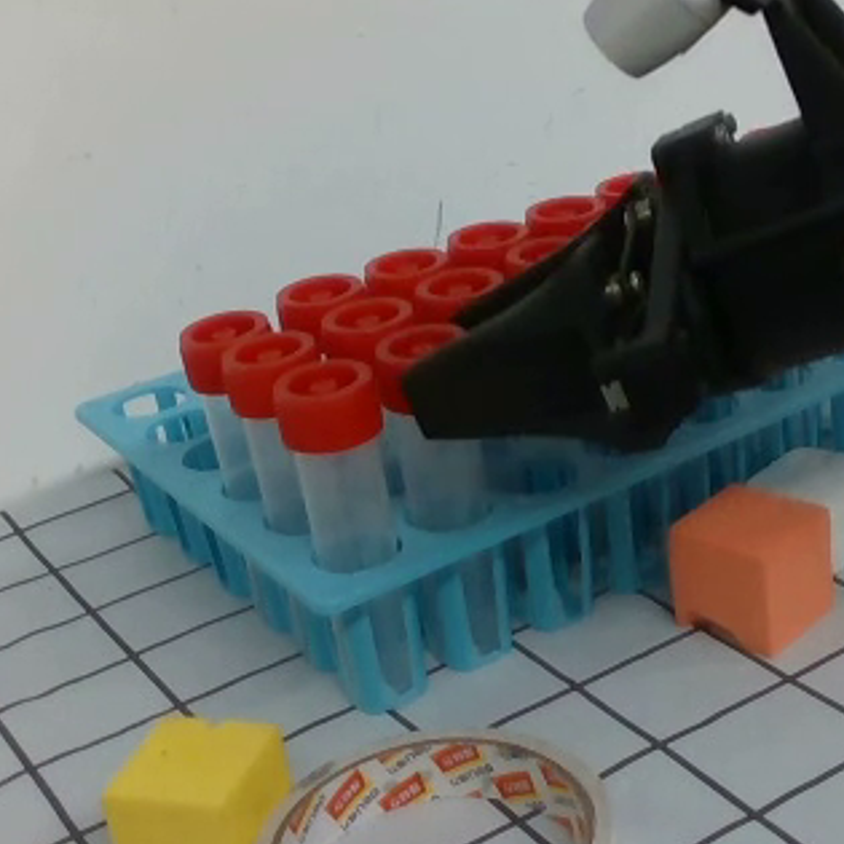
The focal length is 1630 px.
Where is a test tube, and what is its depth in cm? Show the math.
Pixel: (258, 360)
Endpoints: (269, 333), (269, 526)
Size in pixels = 526 − 333 = 193 px
Actual size ≈ 6.0 cm
Depth = focal length × actual size ÷ size in pixels = 1630 × 6.0 ÷ 193 = 50.7 cm
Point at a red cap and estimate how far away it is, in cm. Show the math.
Pixel: (325, 400)
Endpoints: (276, 417), (378, 396)
Size in pixels = √((378 − 276)² + (417 − 396)²) = 104 px
Actual size ≈ 2.9 cm
Depth = focal length × actual size ÷ size in pixels = 1630 × 2.9 ÷ 104 = 45.5 cm
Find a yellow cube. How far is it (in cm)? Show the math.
Pixel: (199, 786)
Endpoints: (104, 803), (264, 819)
Size in pixels = √((264 − 104)² + (819 − 803)²) = 161 px
Actual size ≈ 4.1 cm
Depth = focal length × actual size ÷ size in pixels = 1630 × 4.1 ÷ 161 = 41.5 cm
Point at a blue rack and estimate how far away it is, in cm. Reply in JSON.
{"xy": [580, 534], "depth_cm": 51.6}
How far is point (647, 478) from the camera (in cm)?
50.8
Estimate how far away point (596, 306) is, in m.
0.42
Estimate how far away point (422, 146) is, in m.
0.73
